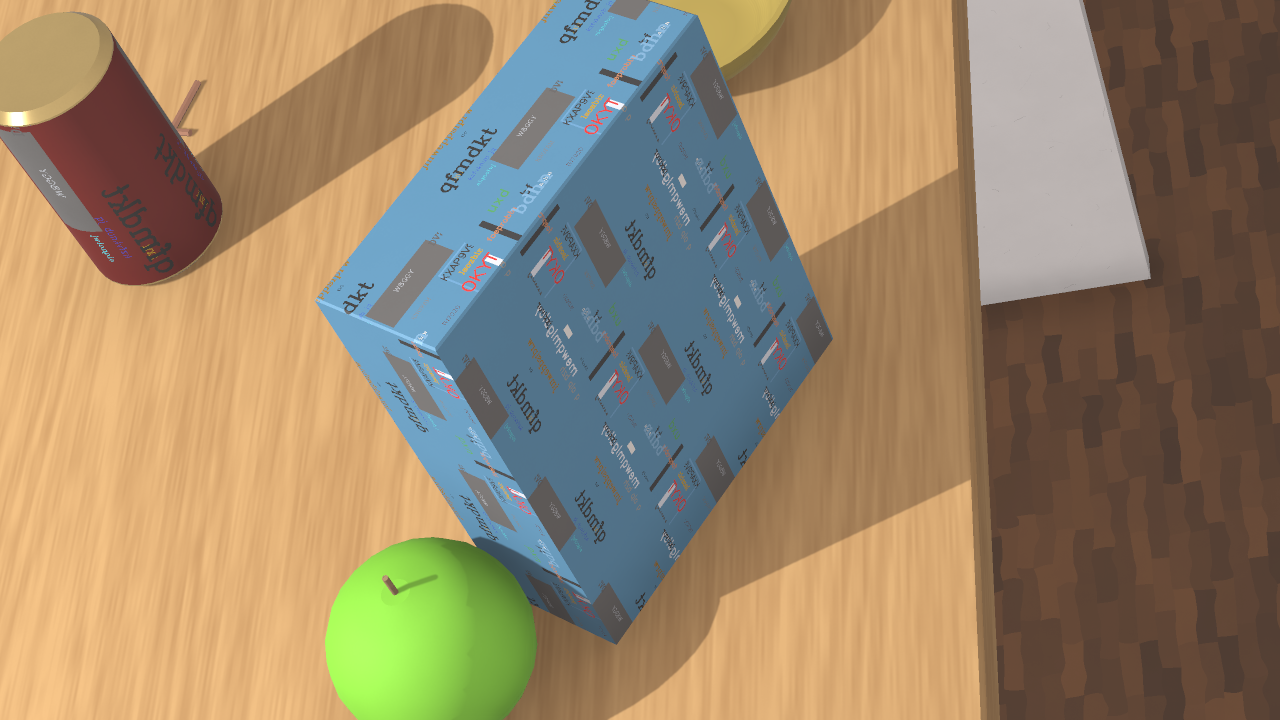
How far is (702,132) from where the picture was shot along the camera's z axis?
962mm

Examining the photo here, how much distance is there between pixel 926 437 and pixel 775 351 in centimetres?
6.8

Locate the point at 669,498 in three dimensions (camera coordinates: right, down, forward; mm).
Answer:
(11, 53, 1023)

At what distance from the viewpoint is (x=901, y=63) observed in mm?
1164

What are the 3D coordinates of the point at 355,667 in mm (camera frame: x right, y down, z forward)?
(-105, 114, 979)

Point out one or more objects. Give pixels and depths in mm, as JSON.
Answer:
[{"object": "hex key", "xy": [185, 108], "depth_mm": 1289}, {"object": "can", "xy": [103, 150], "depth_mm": 1156}]

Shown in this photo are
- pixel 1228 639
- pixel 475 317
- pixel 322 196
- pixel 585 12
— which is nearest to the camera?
pixel 475 317

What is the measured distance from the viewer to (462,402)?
2.970ft

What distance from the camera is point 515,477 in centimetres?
93.8

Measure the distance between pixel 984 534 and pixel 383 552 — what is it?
23.0cm

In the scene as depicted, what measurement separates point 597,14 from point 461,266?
116mm

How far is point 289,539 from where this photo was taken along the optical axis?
1110mm

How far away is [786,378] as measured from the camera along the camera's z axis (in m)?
1.064

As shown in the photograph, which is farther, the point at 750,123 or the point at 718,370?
the point at 750,123

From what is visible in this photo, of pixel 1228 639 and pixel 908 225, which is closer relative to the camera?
pixel 908 225

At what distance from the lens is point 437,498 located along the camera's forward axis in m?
1.098

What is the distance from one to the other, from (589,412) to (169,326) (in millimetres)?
315

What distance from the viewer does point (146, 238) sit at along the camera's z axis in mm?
1198
